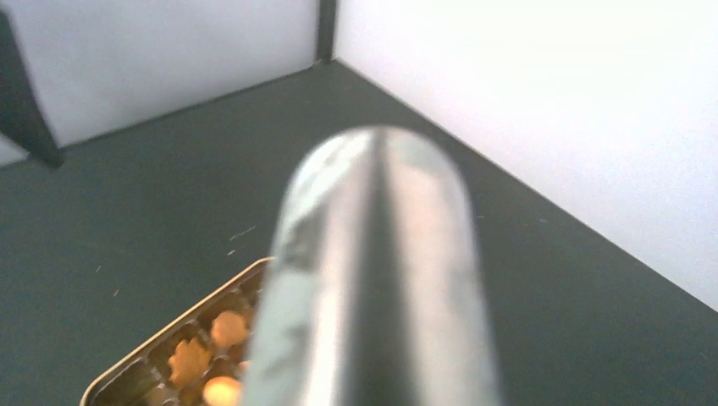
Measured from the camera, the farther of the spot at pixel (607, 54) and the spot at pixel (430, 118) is the spot at pixel (430, 118).
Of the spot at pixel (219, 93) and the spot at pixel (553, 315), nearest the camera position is the spot at pixel (553, 315).
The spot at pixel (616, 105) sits 43.7 cm from the camera.
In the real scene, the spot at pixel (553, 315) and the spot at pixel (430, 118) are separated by 38.0 cm, point to point.
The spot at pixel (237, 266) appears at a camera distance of 40.0 cm.
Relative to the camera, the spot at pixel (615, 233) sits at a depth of 50.6 cm.
